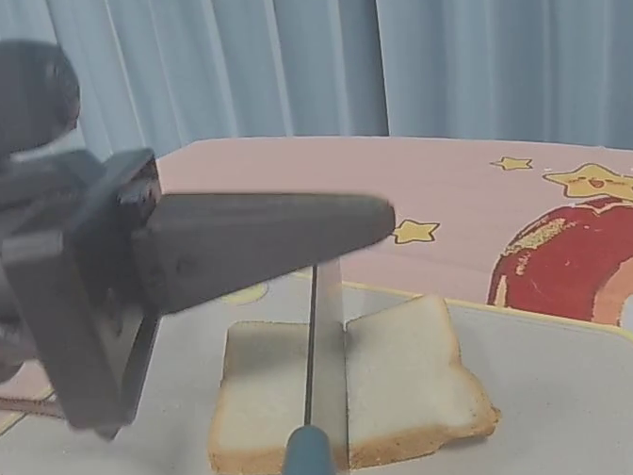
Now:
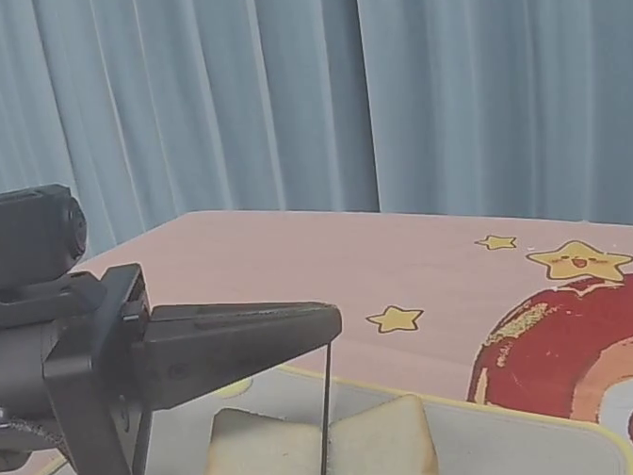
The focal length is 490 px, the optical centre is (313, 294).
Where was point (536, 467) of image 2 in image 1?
[560, 366]
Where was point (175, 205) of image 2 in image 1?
[179, 133]
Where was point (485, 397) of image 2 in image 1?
[505, 301]
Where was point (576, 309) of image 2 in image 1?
[594, 224]
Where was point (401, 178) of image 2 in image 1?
[412, 107]
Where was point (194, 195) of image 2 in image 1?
[198, 122]
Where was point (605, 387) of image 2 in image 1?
[625, 296]
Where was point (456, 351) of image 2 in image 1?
[475, 259]
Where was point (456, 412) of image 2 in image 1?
[477, 313]
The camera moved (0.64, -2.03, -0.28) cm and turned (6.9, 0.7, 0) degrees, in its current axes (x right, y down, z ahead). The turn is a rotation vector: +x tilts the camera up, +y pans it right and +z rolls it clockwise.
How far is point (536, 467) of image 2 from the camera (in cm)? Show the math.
Same point in image 1: (560, 366)
Lens distortion: too large to triangulate
Depth by eye ≈ 18.5 cm
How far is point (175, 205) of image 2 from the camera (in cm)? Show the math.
Same point in image 1: (179, 133)
Lens distortion: too large to triangulate
Depth by eye ≈ 148.0 cm
